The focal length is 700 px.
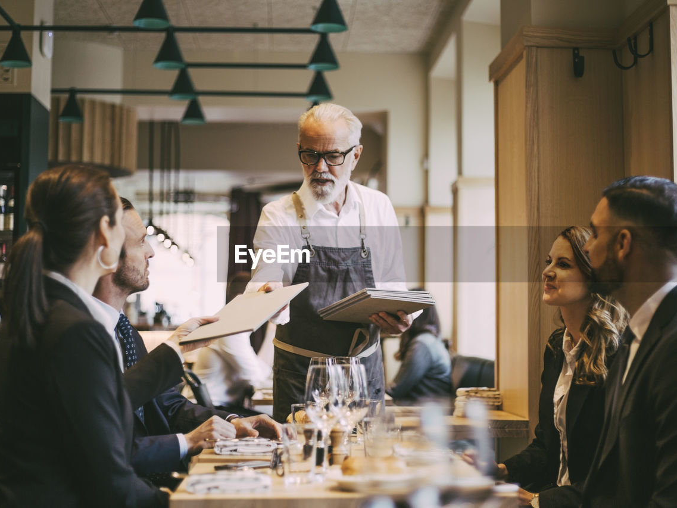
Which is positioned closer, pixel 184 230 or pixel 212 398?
pixel 212 398

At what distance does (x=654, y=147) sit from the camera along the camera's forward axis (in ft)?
9.70

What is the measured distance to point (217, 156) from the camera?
9.87 m

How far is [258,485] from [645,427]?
79cm

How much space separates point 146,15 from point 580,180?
265cm

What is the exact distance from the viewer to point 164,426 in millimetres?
2340

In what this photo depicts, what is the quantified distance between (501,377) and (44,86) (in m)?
4.28

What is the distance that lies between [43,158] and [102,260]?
4568 mm

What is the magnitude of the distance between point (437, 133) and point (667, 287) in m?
6.16

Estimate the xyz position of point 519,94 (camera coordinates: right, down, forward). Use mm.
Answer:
(887, -780, 3435)

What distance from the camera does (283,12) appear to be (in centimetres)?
672

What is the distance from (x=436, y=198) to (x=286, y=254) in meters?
4.98

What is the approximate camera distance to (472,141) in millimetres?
6005

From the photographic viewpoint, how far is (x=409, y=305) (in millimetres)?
2251

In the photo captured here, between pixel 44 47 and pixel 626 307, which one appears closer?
pixel 626 307

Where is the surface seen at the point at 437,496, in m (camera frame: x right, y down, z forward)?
(0.15, 0.36, 1.05)

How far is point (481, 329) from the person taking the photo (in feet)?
21.1

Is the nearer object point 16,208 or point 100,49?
point 16,208

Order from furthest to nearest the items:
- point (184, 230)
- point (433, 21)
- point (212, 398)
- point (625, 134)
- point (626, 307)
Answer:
point (184, 230), point (433, 21), point (212, 398), point (625, 134), point (626, 307)

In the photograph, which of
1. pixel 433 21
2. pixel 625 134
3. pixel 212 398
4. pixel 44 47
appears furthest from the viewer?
pixel 433 21

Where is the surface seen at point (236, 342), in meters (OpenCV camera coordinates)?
(-0.65, 0.56, 4.44)

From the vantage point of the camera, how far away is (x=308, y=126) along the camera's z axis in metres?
2.54

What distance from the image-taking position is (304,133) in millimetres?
2552
